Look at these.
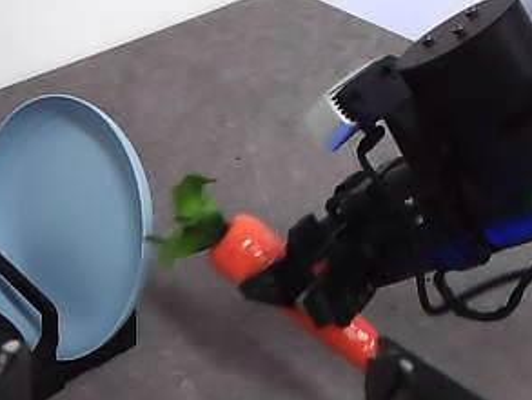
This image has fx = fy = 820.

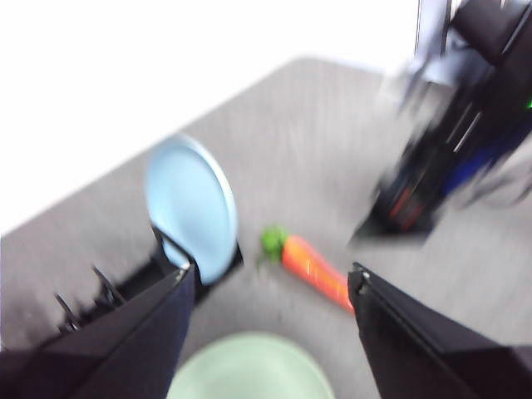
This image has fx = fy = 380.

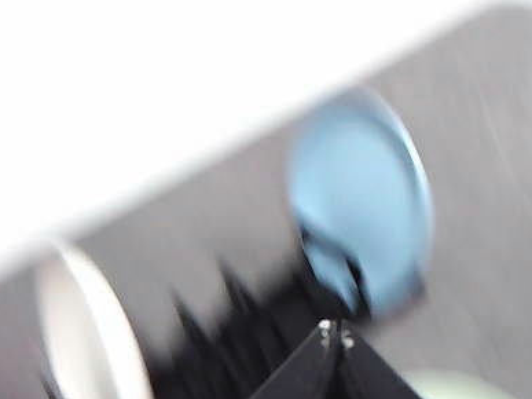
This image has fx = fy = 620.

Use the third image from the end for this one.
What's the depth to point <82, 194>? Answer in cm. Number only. 62.0
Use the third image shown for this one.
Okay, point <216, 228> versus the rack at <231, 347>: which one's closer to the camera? rack at <231, 347>
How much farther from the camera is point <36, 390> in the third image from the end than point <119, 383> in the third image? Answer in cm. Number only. 15.5
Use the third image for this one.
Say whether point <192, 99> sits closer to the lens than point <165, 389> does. no
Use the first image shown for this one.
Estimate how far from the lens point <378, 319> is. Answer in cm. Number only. 70.3
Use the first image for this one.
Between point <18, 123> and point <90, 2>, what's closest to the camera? point <18, 123>
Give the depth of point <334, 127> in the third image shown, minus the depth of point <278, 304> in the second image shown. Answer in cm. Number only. 12.7
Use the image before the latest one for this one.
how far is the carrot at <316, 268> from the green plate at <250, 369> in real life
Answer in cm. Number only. 15.4
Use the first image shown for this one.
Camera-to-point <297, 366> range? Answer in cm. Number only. 65.3
